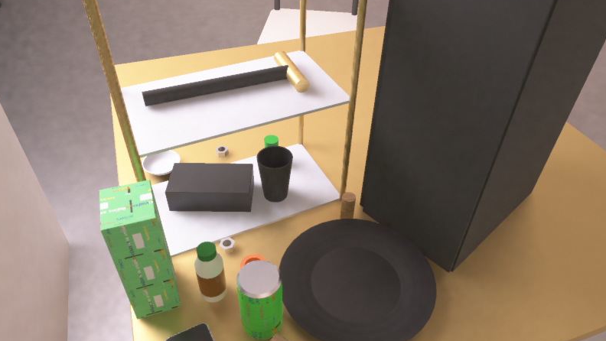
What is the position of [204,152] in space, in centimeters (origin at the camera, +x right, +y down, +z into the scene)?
(-22.7, -4.1, 106.7)

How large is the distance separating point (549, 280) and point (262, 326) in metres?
0.51

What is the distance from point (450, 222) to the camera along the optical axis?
0.77 meters

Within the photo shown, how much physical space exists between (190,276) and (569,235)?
72.4cm

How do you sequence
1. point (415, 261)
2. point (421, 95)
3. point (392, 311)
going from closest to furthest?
point (421, 95)
point (392, 311)
point (415, 261)

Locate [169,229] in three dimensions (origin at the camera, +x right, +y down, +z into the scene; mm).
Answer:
(-255, 113, 884)

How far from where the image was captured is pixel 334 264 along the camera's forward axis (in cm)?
83.3

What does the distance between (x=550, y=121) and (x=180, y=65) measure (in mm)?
1002

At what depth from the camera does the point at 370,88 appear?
50.81 inches

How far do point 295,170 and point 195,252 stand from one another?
11.36 inches

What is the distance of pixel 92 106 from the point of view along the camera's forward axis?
243.1 cm

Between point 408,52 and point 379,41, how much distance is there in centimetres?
87.3

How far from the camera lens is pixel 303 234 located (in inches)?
34.01

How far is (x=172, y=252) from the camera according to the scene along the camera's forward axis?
84.3 centimetres

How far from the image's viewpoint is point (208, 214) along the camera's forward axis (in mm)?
915

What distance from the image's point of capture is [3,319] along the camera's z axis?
103.1 cm

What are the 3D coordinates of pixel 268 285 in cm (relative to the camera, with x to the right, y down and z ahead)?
(-5.0, 16.4, 65.8)

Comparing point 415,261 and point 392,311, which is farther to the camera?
point 415,261

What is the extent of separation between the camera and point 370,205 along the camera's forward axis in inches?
35.75

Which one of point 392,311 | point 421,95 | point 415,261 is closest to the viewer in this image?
point 421,95

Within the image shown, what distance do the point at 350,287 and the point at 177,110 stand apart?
41.9 centimetres

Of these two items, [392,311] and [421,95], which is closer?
[421,95]
